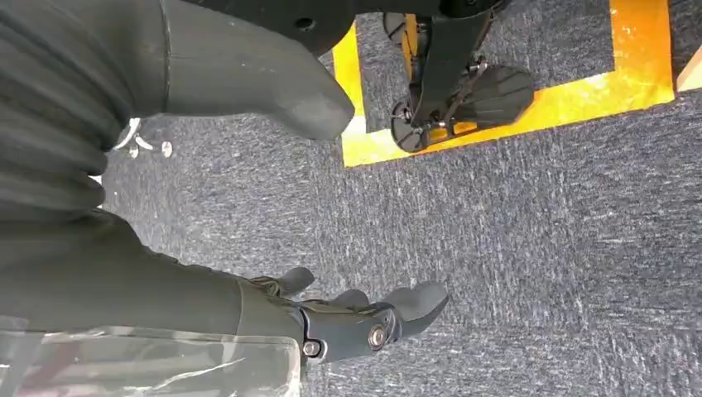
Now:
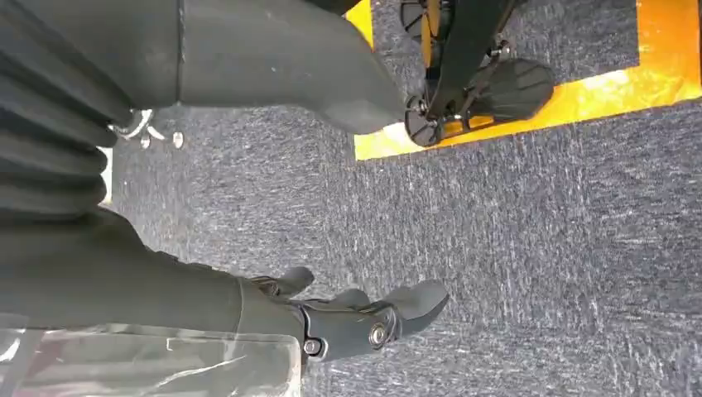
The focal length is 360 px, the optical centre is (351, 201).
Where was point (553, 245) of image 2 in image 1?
[538, 246]
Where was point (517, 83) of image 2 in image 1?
[499, 89]
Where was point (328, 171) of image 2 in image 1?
[317, 178]
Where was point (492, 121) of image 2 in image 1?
[475, 126]
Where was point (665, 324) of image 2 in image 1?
[646, 320]
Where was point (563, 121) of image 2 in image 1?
[544, 125]
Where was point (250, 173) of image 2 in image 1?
[240, 181]
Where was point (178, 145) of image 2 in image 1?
[167, 154]
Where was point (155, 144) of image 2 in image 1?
[143, 154]
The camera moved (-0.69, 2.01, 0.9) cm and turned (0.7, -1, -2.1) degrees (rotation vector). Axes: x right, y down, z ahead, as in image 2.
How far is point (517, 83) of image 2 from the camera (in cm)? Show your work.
Match in image 1: (499, 89)
Lens distortion: small
Corrected for the turn = (499, 89) rotated by (-0.7, 1, 2.1) degrees = (510, 99)
Shift in y = 99 − 83 = 16 px
Pixels from centre = 99 − 201 = -102 px
Depth = (focal length × move down − pixels from centre × move ahead) / shift = (360 × 2.01 − (-102) × 0.9) / 16 = (723.6 − (-91.8)) / 16 = 815.4 / 16 = 51.0 cm
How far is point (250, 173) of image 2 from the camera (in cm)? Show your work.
Match in image 1: (240, 181)
Lens distortion: small
Corrected for the turn = (240, 181) rotated by (-0.7, 1, 2.1) degrees = (248, 182)
Shift in y = 182 − 173 = 9 px, too small to triangulate
Estimated depth ≈ 84.8 cm
